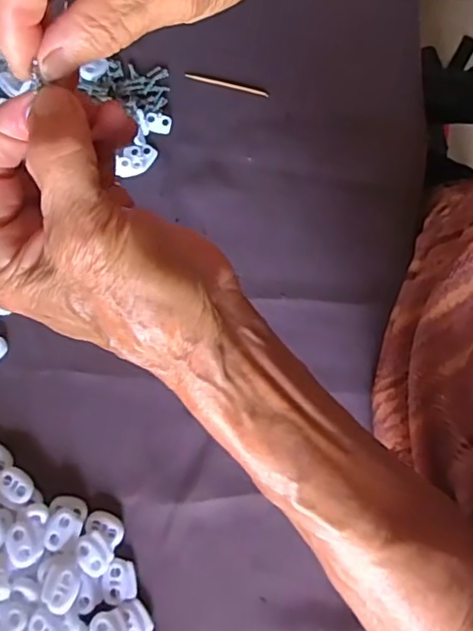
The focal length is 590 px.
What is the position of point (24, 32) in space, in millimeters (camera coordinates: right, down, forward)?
(-66, -88, 164)

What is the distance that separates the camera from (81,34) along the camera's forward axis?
0.172 meters

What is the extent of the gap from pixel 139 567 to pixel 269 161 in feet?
0.854

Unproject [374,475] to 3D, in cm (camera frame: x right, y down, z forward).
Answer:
(5.5, 6.0, 27.0)

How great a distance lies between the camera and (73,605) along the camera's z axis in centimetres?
36.7

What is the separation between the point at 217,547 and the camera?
38.5cm

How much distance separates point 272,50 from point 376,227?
143 millimetres

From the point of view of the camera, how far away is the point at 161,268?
0.193 m

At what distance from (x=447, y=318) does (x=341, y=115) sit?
15.8cm

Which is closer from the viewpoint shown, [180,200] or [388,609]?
[388,609]

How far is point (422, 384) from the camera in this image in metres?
0.364

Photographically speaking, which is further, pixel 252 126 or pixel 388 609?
pixel 252 126

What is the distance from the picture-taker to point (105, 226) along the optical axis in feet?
0.593

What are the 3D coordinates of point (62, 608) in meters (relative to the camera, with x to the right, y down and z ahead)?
(-0.096, 0.149, 0.359)

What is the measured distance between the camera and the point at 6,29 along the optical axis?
0.162 meters

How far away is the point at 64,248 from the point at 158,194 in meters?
0.224

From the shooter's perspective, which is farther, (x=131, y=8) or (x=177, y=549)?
(x=177, y=549)

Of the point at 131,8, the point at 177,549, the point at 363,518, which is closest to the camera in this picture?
the point at 131,8

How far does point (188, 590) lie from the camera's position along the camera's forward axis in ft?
1.256

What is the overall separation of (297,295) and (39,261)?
231mm

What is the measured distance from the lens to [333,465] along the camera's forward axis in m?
0.254

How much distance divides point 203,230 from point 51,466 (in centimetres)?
17.1

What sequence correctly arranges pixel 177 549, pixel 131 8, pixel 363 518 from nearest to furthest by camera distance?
1. pixel 131 8
2. pixel 363 518
3. pixel 177 549
